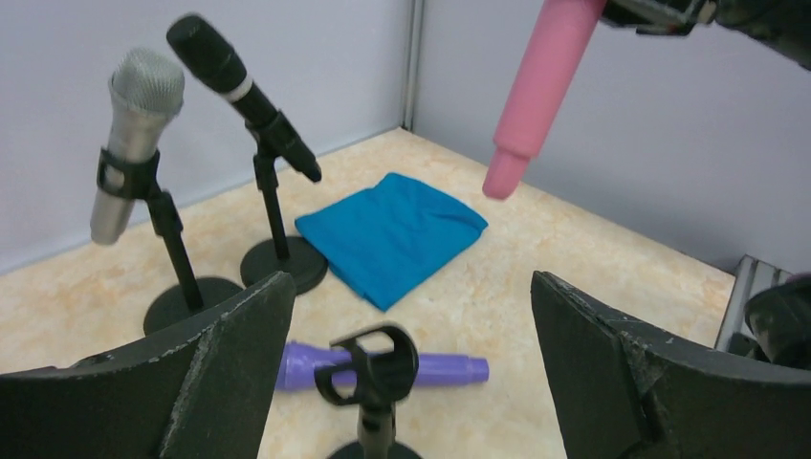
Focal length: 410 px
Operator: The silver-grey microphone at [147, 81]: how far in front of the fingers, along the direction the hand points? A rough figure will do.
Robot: roughly 19 cm
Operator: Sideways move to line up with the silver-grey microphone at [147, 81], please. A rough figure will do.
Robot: left 19 cm
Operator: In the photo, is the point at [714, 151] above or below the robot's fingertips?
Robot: above
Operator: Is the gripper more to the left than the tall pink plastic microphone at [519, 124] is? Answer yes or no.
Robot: yes
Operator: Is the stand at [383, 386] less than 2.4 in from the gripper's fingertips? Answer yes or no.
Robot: no
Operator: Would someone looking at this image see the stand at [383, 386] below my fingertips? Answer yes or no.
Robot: yes
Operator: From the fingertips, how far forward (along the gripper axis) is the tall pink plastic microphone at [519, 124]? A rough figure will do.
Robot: roughly 13 cm
